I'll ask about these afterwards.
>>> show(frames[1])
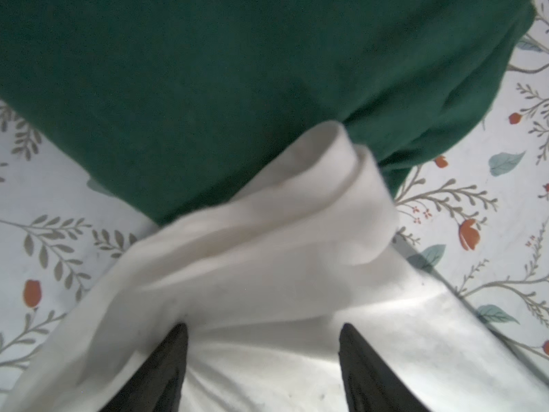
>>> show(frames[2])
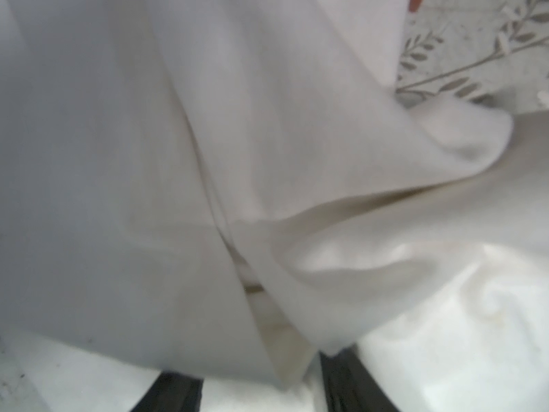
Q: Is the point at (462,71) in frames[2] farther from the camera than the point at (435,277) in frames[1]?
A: no
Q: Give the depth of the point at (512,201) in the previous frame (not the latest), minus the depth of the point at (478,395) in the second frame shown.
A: 5.3 centimeters
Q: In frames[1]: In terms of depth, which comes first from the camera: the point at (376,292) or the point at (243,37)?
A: the point at (243,37)
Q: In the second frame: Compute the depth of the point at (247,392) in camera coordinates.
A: 9.9 centimeters
